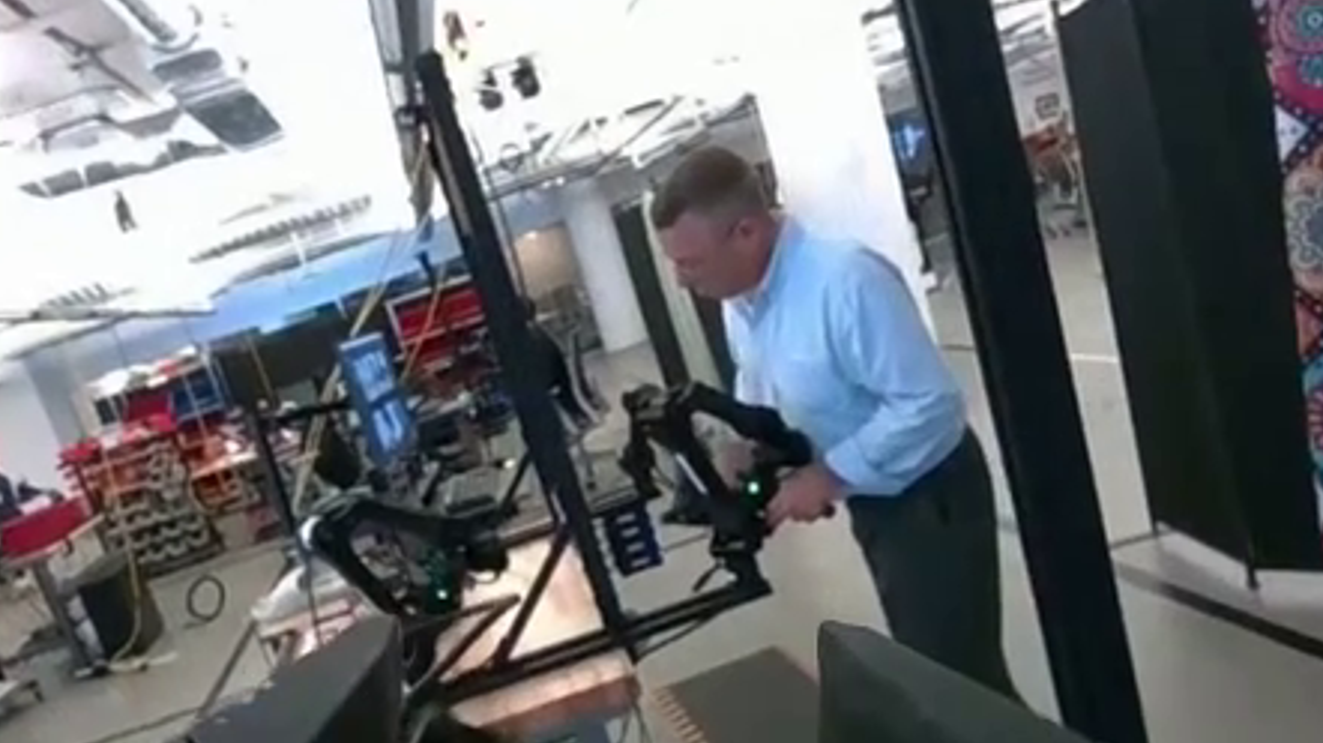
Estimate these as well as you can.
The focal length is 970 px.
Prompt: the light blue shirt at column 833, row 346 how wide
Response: Roughly 294mm.

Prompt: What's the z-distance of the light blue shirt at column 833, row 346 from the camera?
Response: It's about 1663mm away.

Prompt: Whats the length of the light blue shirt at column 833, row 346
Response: It measures roughly 441mm.

